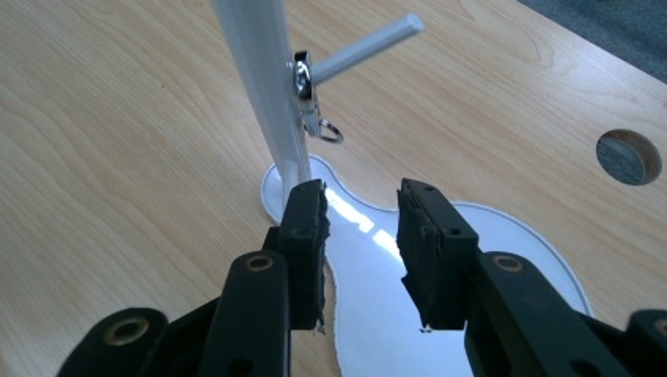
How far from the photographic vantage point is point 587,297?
0.24 m

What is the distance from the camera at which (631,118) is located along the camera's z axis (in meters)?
0.28

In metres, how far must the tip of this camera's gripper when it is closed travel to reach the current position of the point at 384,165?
0.17

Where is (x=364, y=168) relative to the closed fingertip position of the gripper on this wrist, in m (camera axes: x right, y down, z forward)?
(0.016, -0.025, 0.159)

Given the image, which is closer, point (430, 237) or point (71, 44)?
point (430, 237)

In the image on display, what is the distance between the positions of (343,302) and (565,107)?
247 millimetres

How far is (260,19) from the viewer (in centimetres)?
9.3

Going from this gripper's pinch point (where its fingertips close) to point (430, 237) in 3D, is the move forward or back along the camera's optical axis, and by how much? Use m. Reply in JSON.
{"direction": "back", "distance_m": 0.031}

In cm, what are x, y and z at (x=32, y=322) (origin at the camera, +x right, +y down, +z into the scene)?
(-21.1, 9.4, 23.9)

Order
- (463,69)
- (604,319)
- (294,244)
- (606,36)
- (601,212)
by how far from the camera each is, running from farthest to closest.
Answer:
(606,36) → (463,69) → (601,212) → (604,319) → (294,244)

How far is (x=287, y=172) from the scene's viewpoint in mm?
186

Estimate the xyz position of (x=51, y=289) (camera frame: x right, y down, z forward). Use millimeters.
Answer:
(-204, 73, 246)

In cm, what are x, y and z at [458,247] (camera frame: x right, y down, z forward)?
(2.8, 1.3, 7.5)

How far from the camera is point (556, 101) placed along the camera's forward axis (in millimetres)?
290

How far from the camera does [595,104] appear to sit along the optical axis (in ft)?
0.95

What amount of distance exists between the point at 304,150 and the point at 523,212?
0.18m

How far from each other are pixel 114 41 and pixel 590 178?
431mm

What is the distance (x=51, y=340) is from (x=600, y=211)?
0.41 metres

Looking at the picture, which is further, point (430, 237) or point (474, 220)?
point (474, 220)

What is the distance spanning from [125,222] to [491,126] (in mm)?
303

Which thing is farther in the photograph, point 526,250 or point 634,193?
point 634,193

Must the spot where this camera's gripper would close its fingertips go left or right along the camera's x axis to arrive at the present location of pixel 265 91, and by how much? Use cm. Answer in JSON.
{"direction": "left", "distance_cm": 3.3}

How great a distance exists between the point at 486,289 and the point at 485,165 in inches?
8.96

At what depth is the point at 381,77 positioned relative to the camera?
30.0cm

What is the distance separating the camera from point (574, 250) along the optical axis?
0.814ft

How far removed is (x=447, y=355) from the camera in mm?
216

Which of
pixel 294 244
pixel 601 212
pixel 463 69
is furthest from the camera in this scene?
pixel 463 69
